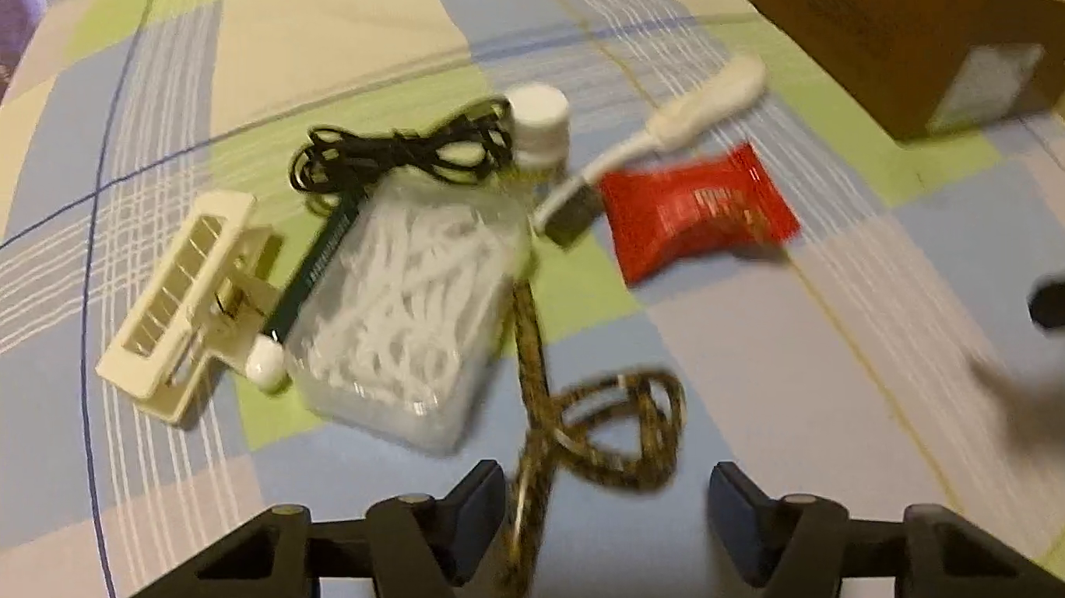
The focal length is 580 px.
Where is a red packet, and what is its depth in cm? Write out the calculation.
Position in the image: (722, 203)
Edges: (611, 232), (775, 186)
Size in the image = sqrt((775 - 611)^2 + (232 - 186)^2) = 170 px
Real size ≈ 6.8 cm
Distance = focal length * real size / size in the image = 580 * 6.8 / 170 = 23.2 cm
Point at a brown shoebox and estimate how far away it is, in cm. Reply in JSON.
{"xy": [947, 31], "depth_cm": 23.1}
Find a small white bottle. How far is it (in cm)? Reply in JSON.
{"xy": [540, 108], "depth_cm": 19.4}
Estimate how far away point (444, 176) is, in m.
0.19
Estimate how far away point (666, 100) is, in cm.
28.0
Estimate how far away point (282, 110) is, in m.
0.24
